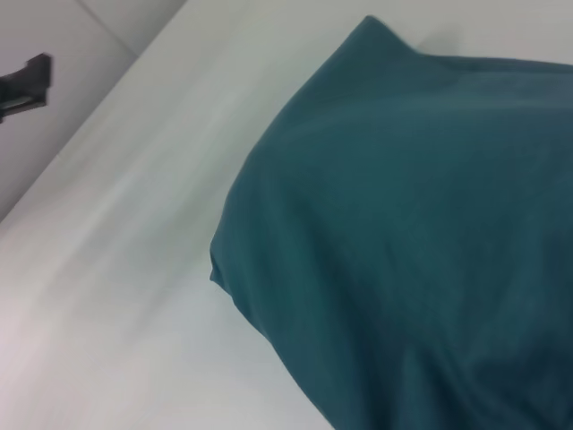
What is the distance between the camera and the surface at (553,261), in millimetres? About 242 mm.
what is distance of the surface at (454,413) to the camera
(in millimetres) About 232 mm.
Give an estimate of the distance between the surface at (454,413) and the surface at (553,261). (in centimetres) About 8.0 cm.
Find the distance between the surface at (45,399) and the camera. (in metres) About 0.437 m.
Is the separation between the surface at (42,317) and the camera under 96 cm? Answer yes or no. Yes.
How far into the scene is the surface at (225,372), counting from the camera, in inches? About 13.2 in.
